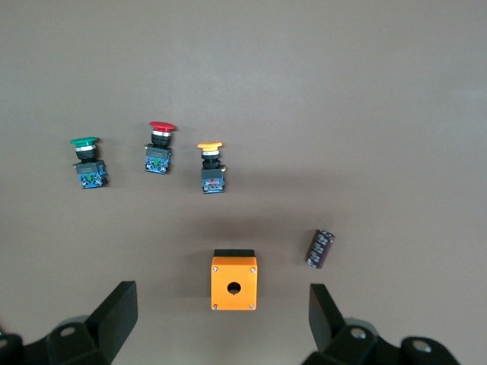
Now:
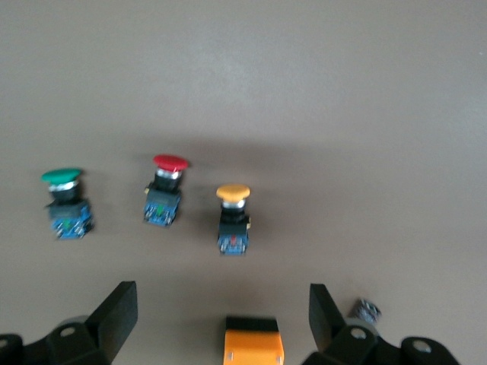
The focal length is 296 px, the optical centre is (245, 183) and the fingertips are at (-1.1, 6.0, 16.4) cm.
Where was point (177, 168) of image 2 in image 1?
[168, 128]
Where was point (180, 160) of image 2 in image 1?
[170, 124]
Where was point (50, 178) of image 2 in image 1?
[75, 141]
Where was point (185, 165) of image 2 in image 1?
[173, 127]
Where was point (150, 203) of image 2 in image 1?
[149, 156]
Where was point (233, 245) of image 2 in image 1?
[212, 185]
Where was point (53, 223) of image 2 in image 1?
[80, 176]
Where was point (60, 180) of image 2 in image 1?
[83, 142]
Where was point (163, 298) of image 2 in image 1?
[163, 234]
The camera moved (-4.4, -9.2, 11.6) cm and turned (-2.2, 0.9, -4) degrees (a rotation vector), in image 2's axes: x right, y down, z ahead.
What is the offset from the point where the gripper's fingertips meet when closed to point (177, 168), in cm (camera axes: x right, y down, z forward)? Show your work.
In image 1: (168, 128)
Lens distortion: small
Corrected for the turn = (168, 128) rotated by (2.2, -0.9, 4) degrees = (167, 110)
Parallax in y = 110 - 168 = -58 px
Pixels from centre = 110 - 183 = -73 px
Depth = (focal length · move down - pixels from centre · move ahead) / parallax = (296 · (-9.2) - (-73) · 11.6) / (-58) = (-2723.2 - (-846.8)) / (-58) = -1876.4 / (-58) = 32.4 cm
Right of the camera = (x - centre x) · depth / focal length = (177 - 245) · 32.4 / 296 = -7.4 cm
Down from the camera = (y - centre y) · depth / focal length = (168 - 183) · 32.4 / 296 = -1.6 cm
From the fingertips = (right, down, depth) - fingertips = (-7.4, -1.6, 32.4) - (-1.1, 6.0, 16.4) = (-6.3, -7.6, 16.0) cm
Between the fingers? no
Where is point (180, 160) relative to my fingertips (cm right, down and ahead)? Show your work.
In image 1: (170, 124)
Lens distortion: small
Corrected for the turn = (170, 124) rotated by (2.2, -0.9, 4) degrees = (169, 106)
Parallax in y = 106 - 160 = -54 px
Pixels from centre = 106 - 183 = -77 px
Depth = (focal length · move down - pixels from centre · move ahead) / parallax = (296 · (-9.2) - (-77) · 11.6) / (-54) = (-2723.2 - (-893.2)) / (-54) = -1830 / (-54) = 33.9 cm
Right of the camera = (x - centre x) · depth / focal length = (180 - 245) · 33.9 / 296 = -7.4 cm
Down from the camera = (y - centre y) · depth / focal length = (160 - 183) · 33.9 / 296 = -2.6 cm
From the fingertips = (right, down, depth) - fingertips = (-7.4, -2.6, 33.9) - (-1.1, 6.0, 16.4) = (-6.3, -8.6, 17.5) cm
Between the fingers? no
